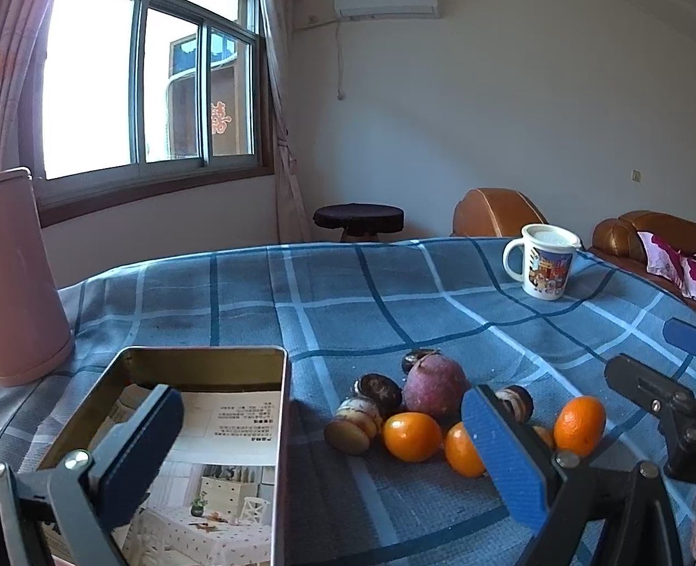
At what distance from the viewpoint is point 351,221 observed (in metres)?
2.10

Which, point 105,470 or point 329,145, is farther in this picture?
point 329,145

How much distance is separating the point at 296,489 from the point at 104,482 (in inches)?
6.05

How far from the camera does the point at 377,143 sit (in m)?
2.39

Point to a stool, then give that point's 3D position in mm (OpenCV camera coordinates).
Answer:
[359, 220], at (73, -391, 2088)

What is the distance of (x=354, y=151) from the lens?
2.45 meters

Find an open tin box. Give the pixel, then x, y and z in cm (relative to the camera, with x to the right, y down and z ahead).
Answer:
[199, 372], at (-12.4, 7.5, 25.6)

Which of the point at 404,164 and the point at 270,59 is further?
the point at 404,164

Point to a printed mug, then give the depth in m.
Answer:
(544, 261), 0.436 m

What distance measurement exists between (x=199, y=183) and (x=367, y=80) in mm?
1521

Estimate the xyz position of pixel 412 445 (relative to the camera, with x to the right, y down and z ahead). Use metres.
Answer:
(0.042, 0.101, 0.193)

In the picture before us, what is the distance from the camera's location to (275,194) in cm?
240.3

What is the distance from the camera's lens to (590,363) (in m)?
0.30

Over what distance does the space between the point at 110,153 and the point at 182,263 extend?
3.665 ft

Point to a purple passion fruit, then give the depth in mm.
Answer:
(436, 383), 223 mm

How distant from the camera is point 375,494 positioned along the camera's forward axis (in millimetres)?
178

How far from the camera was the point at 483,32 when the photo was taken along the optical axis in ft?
6.12

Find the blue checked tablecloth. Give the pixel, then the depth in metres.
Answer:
[386, 311], 0.416 metres

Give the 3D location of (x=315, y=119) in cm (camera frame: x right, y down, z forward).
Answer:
(-23.4, -128.5, 242.1)

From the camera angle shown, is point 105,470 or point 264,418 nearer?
point 105,470

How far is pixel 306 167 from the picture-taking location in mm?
2577

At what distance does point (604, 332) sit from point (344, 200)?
7.833ft
